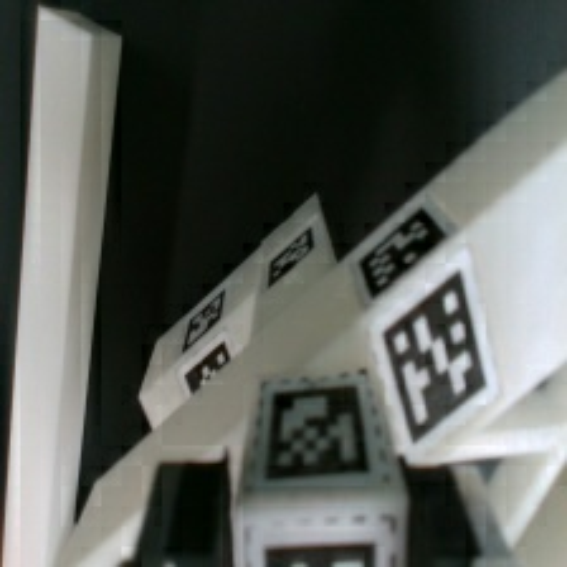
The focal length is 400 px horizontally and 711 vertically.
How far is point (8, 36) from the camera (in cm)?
18.2
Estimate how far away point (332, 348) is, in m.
0.10
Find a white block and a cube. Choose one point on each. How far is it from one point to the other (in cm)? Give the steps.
White block: at (74, 72), depth ≈ 15.6 cm
Cube: at (322, 482), depth ≈ 6.7 cm
Offset across the image ≈ 11.0 cm
Depth offset = 15.6 - 6.7 = 8.9 cm
Distance = √(offset across the image² + depth offset²) = √(11.0² + 8.9²) = 14.1 cm
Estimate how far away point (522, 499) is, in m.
0.12
